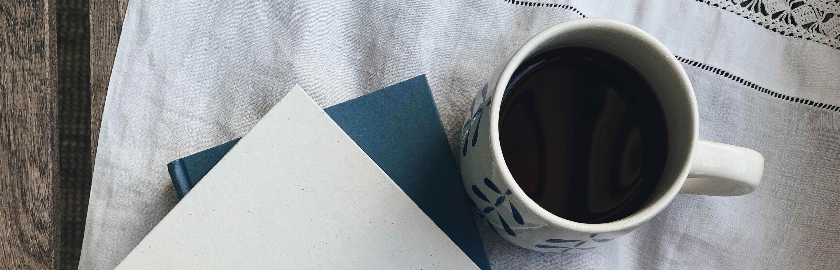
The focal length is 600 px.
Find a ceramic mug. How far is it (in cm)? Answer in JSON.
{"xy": [677, 169], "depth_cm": 23.7}
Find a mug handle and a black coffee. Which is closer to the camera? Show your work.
Mug handle: at (723, 170), depth ≈ 24.0 cm
Black coffee: at (583, 135), depth ≈ 27.3 cm
Comparison: 24.0 < 27.3
Closer: mug handle
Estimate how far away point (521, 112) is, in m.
0.27
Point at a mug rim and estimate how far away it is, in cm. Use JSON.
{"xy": [497, 108], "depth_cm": 22.2}
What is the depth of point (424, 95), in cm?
31.3
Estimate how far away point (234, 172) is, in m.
0.28
